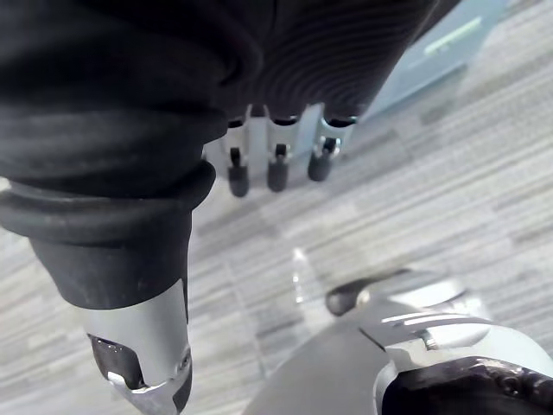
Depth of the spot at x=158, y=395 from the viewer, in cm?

7.8 centimetres

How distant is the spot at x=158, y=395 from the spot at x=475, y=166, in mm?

605 millimetres

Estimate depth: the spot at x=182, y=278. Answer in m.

0.072 metres

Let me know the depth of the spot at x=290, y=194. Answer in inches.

22.5 inches

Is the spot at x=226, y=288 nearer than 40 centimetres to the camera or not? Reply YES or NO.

NO

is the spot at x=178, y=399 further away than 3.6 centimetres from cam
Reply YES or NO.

YES

